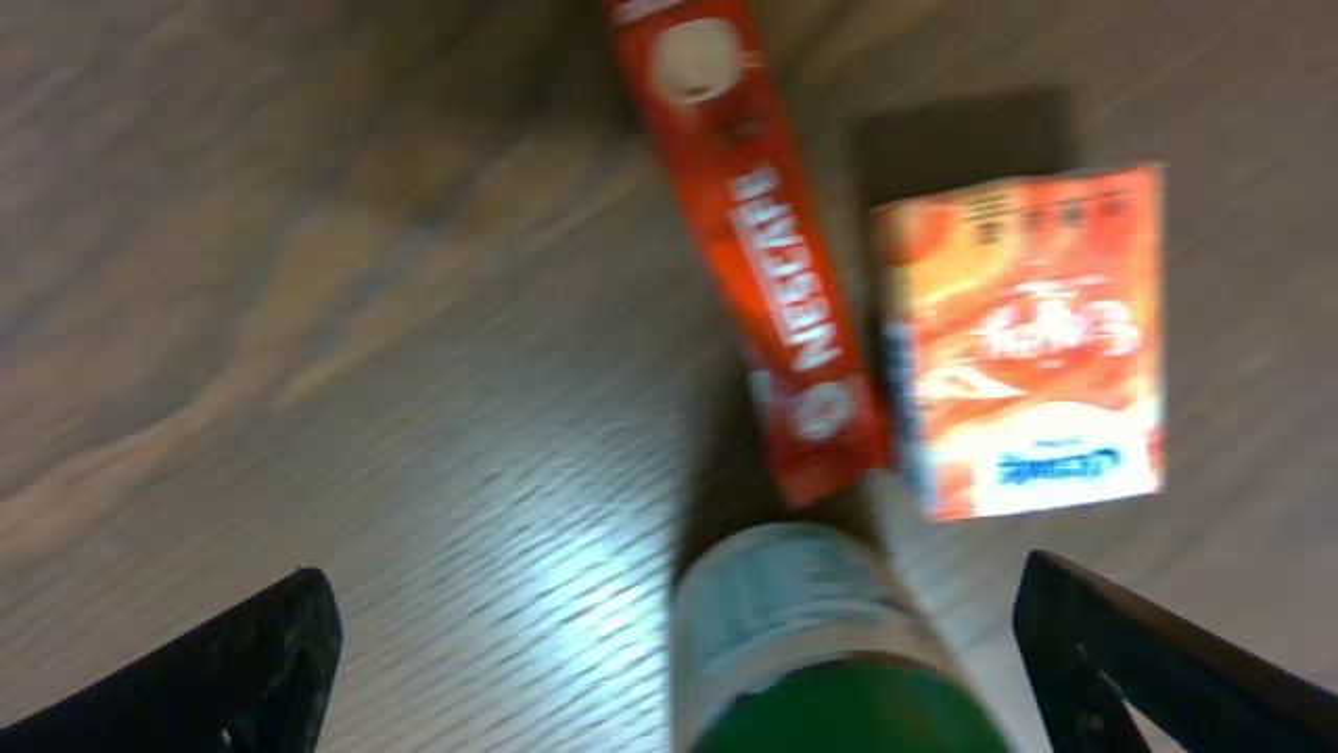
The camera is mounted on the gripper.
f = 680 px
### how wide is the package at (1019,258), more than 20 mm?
yes

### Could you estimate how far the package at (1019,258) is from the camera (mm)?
139 mm

